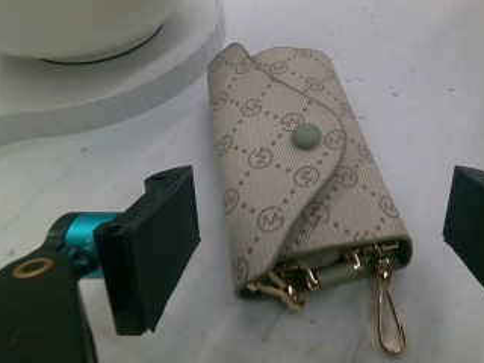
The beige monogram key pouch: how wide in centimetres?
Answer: about 5.6 cm
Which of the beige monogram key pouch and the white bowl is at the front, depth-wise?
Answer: the beige monogram key pouch
